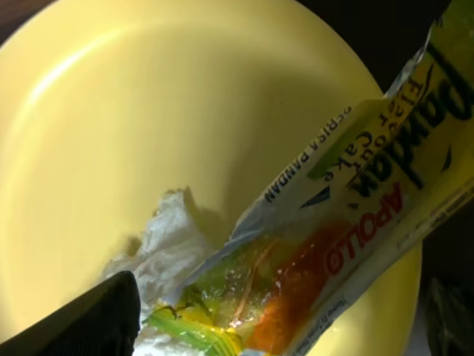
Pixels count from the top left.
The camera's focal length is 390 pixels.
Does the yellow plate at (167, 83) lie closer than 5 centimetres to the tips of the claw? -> Nope.
